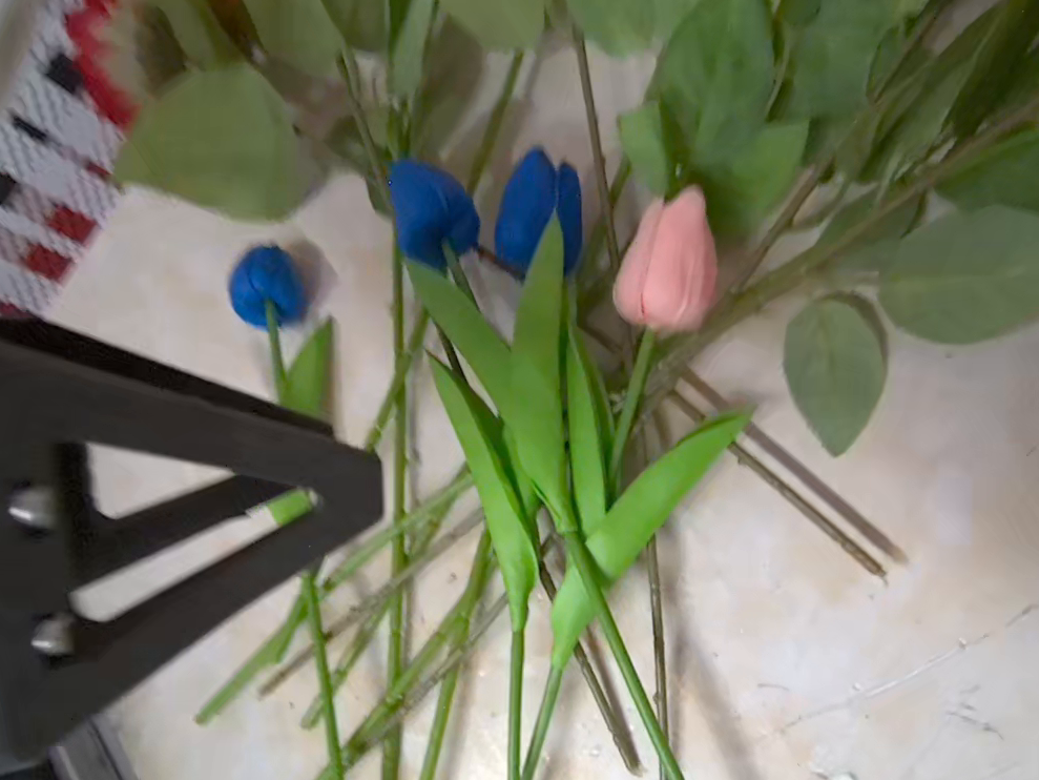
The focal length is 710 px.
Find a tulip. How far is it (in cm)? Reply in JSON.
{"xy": [543, 193], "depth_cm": 27.1}
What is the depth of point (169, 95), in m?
0.33
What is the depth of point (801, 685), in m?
0.25
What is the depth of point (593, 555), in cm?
25.1
